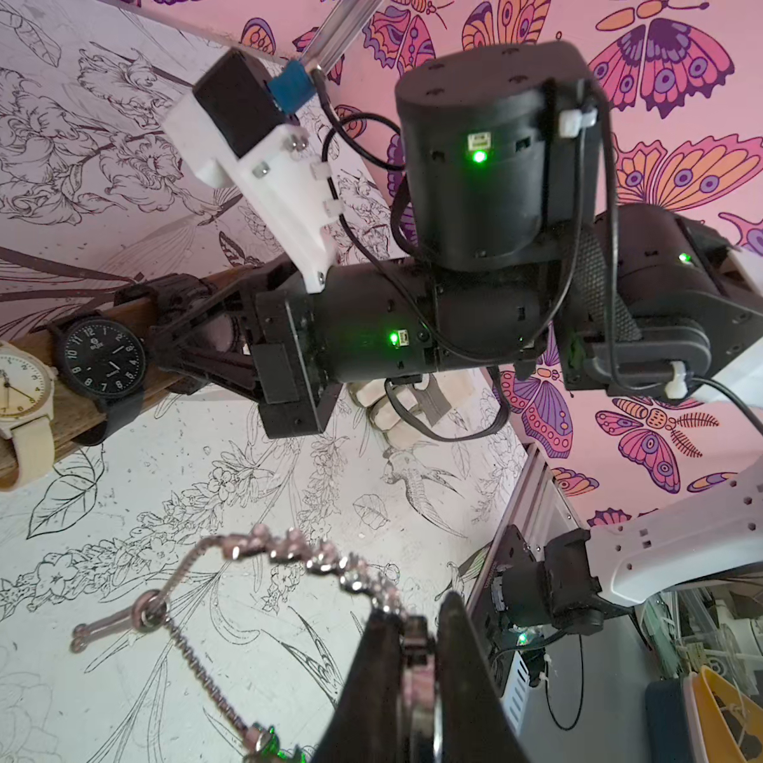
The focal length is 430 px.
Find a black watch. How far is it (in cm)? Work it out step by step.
Location: (100, 351)
Opposite edges: (90, 314), (117, 430)
Size in the image = √((117 − 90)² + (430 − 314)²) = 119 px
True size ≈ 5.9 cm
Depth = focal length × true size / size in the image = 430 × 5.9 / 119 = 21.3 cm
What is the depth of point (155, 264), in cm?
36.2
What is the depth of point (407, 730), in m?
0.06
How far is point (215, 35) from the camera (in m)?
0.56
